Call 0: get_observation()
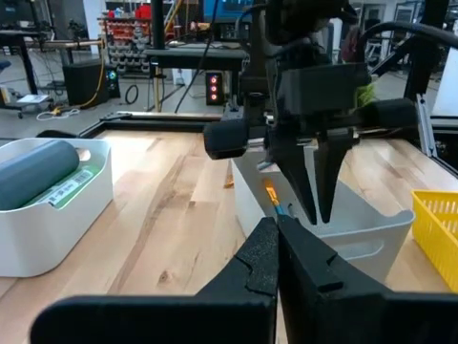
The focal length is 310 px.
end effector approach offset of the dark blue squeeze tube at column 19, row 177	0.218 m
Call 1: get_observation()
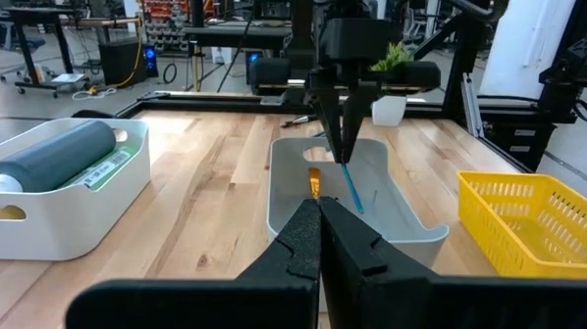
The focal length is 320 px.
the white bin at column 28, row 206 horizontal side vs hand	Left
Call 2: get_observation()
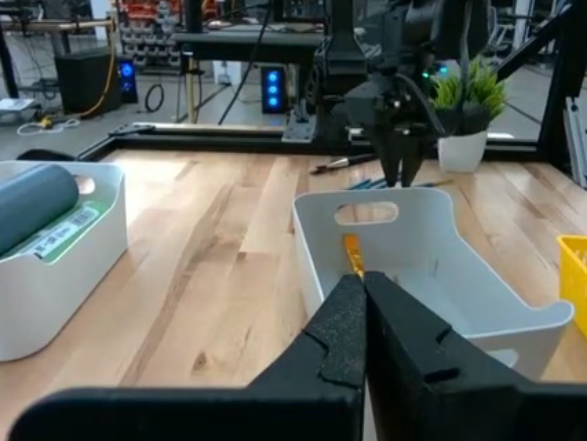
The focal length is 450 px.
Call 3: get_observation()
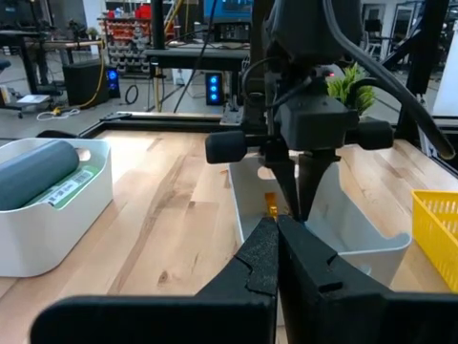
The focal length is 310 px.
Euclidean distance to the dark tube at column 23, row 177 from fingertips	0.347 m
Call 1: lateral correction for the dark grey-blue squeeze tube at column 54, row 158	0.259 m to the left
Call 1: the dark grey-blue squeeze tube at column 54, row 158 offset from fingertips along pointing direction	0.219 m
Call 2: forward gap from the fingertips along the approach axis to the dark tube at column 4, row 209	0.232 m
